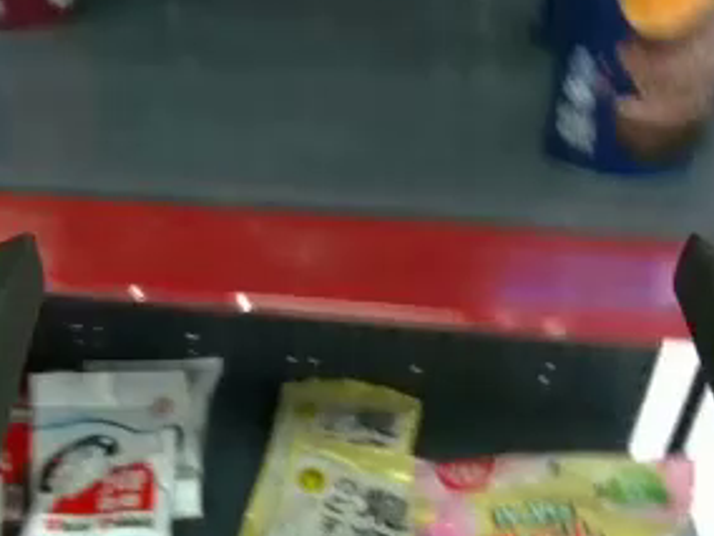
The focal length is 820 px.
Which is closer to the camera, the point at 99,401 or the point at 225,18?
the point at 225,18

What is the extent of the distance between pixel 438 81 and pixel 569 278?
149 millimetres

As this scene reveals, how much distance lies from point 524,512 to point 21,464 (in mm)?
435

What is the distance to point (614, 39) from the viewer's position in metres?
0.313

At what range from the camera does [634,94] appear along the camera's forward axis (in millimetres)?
323

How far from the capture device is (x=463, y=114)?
401mm

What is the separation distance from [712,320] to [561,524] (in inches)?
17.87

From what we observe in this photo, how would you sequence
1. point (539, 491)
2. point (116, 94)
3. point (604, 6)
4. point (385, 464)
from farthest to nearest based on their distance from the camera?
point (385, 464)
point (539, 491)
point (116, 94)
point (604, 6)

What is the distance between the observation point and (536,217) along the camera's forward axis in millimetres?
329

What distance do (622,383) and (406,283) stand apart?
52.0 centimetres

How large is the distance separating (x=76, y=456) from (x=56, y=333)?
172 millimetres

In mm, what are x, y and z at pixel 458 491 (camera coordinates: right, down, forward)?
(64, 142, 526)

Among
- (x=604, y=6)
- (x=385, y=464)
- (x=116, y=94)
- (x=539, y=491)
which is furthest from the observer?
(x=385, y=464)

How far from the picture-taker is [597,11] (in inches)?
12.24

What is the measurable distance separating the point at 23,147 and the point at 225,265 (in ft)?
0.383

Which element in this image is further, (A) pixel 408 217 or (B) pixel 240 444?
(B) pixel 240 444

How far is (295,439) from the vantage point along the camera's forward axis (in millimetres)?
745

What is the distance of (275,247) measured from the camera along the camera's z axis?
0.330 meters

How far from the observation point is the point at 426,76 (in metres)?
0.436

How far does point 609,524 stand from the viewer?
534 mm

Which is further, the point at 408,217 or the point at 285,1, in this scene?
the point at 285,1

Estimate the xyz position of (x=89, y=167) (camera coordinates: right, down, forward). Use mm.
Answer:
(-116, -43, 352)

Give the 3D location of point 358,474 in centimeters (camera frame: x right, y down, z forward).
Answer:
(0.1, 18.1, 72.0)
